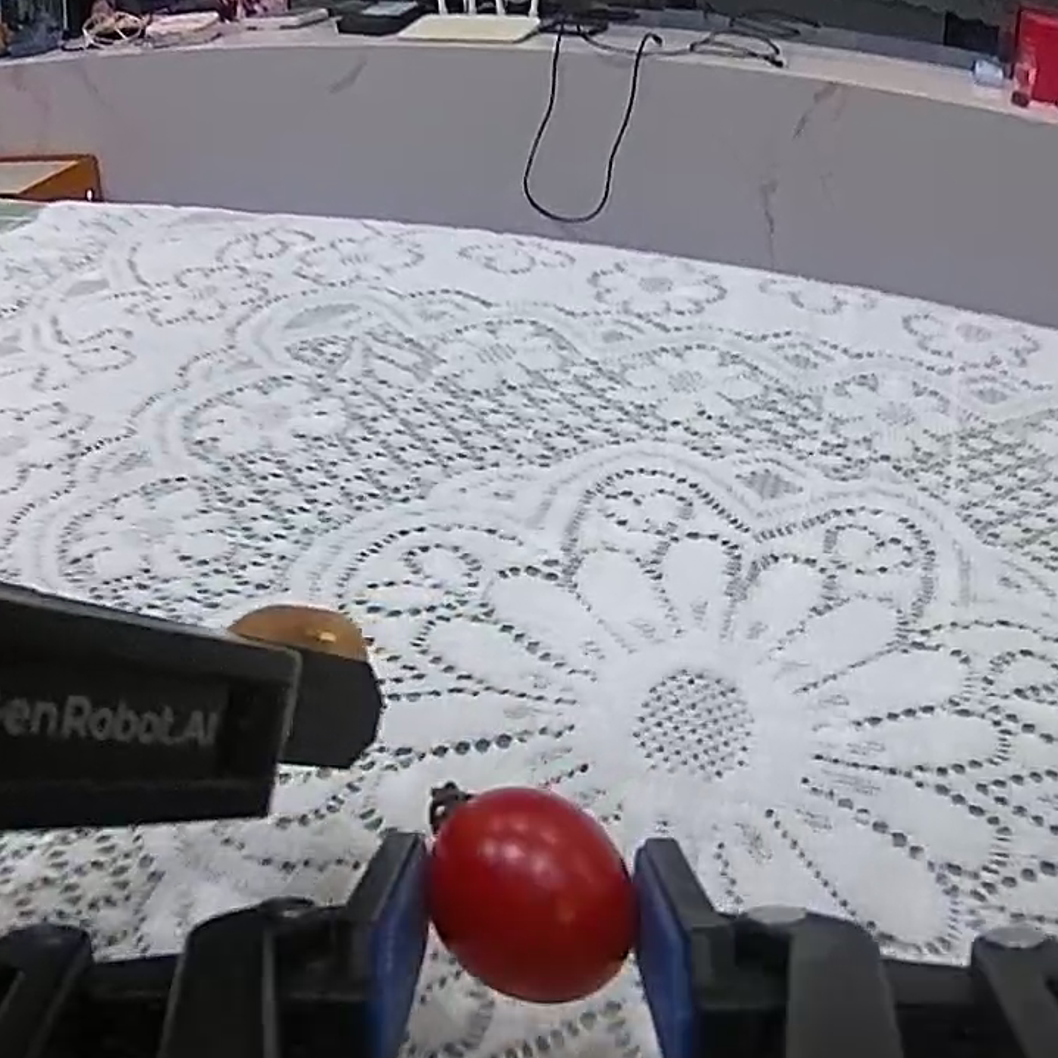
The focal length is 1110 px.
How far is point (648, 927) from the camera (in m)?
0.123
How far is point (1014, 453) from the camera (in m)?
0.366
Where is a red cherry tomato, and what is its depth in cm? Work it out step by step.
Pixel: (530, 889)
Opposite edges: (531, 789), (531, 1001)
Apparent size = 1001 - 789 = 212 px
Physical size ~ 2.7 cm
Depth = focal length * physical size / apparent size = 1110 * 2.7 / 212 = 14.1 cm
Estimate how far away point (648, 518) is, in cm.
33.1
